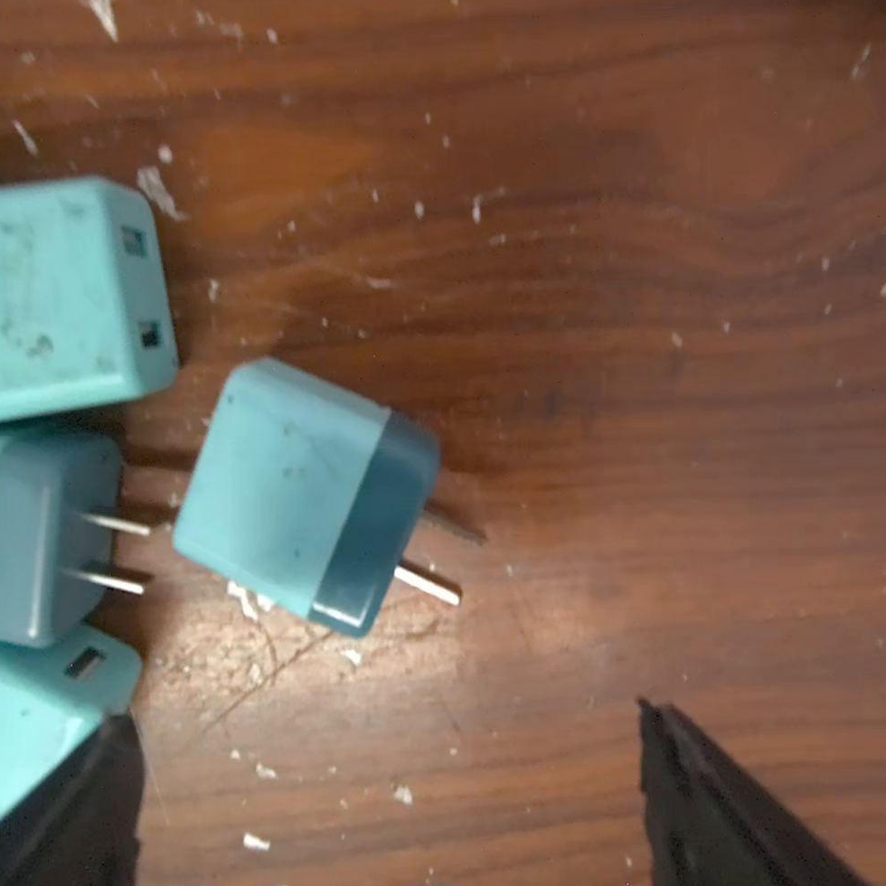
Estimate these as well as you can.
Operator: Are the gripper fingertips closer than 0.02 meters to the outlying plug seen at <307, 494>? True or false?
Robot: false
